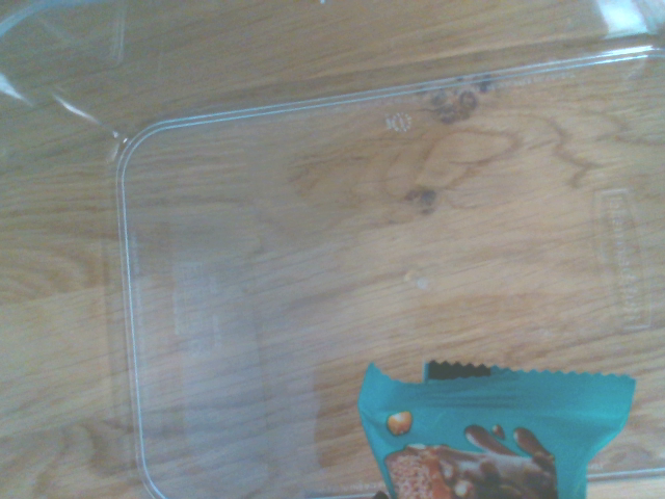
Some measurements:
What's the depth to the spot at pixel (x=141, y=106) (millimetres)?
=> approx. 251 mm
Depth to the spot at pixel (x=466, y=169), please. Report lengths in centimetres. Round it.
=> approx. 23 cm
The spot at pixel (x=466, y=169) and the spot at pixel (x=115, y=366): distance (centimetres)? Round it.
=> approx. 15 cm
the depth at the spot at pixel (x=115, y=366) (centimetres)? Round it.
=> approx. 23 cm
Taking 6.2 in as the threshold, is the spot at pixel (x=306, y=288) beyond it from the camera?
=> yep
